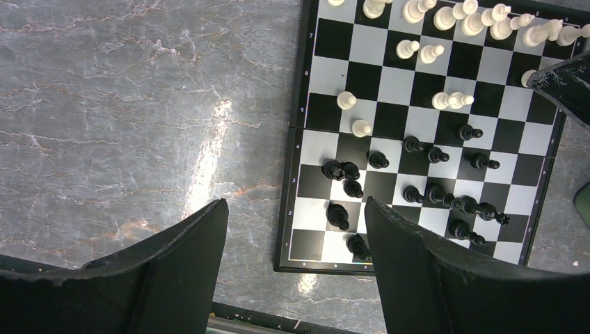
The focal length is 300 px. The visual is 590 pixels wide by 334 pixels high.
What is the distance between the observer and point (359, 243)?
0.969 feet

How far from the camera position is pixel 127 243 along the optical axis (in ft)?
0.947

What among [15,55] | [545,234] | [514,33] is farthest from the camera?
[545,234]

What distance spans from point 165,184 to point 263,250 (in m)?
0.115

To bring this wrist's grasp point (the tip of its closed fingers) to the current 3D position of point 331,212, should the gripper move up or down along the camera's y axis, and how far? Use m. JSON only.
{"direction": "down", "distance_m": 0.024}

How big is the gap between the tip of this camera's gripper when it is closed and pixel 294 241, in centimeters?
15.2

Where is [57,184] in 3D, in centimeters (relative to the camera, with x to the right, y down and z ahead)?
(-22.1, 1.5, 27.1)

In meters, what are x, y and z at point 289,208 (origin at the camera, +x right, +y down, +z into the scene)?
(-0.010, 0.039, 0.285)

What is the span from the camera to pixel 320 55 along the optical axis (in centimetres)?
26.3

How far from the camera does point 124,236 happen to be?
287 millimetres

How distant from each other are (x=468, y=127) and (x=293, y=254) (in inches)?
8.21

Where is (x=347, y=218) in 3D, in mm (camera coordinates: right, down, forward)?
(46, 50, 291)

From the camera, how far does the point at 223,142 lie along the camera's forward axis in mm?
282

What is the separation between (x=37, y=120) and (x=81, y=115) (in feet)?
0.119

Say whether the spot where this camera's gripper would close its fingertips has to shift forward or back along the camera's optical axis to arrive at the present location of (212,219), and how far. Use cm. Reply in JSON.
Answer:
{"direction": "back", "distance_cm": 2.8}

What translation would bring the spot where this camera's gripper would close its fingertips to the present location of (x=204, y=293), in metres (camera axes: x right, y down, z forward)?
(-0.034, 0.028, -0.039)

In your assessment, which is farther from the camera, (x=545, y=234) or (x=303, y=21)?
(x=545, y=234)

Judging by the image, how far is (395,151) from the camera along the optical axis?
287mm

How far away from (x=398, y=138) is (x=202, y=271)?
228mm

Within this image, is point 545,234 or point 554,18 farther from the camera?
point 545,234

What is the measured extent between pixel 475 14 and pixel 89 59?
0.336 meters

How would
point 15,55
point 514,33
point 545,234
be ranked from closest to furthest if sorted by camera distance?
1. point 15,55
2. point 514,33
3. point 545,234

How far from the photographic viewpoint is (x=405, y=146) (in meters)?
0.284

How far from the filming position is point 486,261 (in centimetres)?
7.5

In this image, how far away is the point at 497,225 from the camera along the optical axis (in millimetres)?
317

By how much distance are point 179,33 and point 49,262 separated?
0.812 ft

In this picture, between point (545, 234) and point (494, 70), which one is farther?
point (545, 234)
